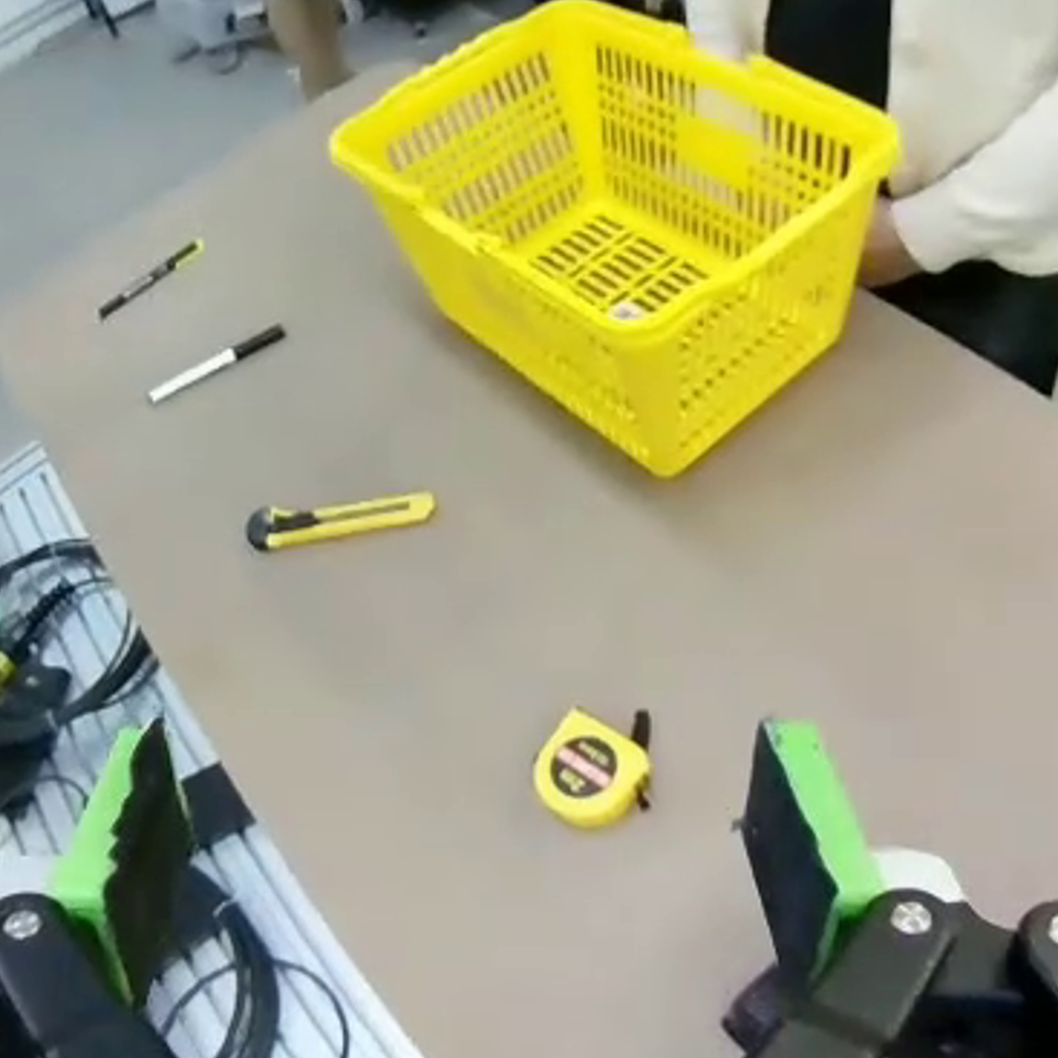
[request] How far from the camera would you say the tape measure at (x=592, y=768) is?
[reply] 57.2 centimeters
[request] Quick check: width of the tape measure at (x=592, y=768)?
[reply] 6.6 centimeters
